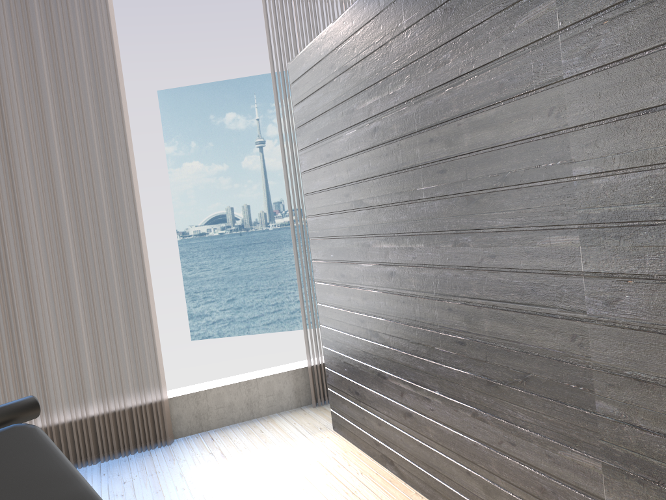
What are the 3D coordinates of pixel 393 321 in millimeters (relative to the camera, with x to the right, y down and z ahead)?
(265, 316, 2539)

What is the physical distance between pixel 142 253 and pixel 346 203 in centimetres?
136

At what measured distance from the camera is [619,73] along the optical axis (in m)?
1.35

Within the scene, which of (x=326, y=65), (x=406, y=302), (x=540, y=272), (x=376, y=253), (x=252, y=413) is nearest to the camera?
(x=540, y=272)

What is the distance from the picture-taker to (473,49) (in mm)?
1803

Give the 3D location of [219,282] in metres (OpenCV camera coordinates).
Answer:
(-6.63, 1.92, 33.71)

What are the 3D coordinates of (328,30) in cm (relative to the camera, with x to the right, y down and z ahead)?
(-2, -104, 274)

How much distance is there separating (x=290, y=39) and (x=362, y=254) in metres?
1.80

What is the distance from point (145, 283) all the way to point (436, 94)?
2169 mm

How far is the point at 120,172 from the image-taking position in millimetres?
3368

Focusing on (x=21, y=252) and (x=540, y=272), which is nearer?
(x=540, y=272)

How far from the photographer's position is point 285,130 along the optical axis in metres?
3.76

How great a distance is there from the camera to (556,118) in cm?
154

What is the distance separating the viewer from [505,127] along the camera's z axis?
172 centimetres

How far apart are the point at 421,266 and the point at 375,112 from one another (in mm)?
684

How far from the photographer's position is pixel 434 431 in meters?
2.33

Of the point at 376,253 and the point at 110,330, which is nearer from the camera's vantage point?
the point at 376,253

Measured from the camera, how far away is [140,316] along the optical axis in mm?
3414

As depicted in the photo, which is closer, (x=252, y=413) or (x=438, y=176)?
(x=438, y=176)

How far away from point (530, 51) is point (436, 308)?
99cm

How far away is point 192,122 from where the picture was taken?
109ft

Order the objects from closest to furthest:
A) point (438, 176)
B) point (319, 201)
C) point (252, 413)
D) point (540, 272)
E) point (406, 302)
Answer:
point (540, 272), point (438, 176), point (406, 302), point (319, 201), point (252, 413)

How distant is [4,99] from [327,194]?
1.84 meters
